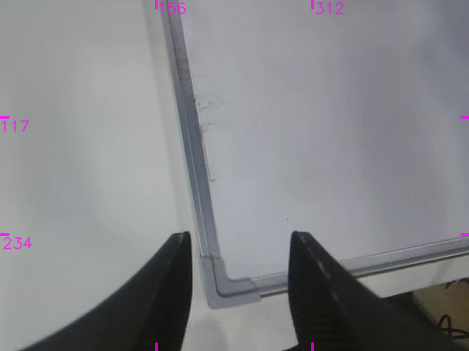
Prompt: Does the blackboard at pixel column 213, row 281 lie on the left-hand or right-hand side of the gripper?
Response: left

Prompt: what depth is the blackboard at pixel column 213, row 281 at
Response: 316 mm

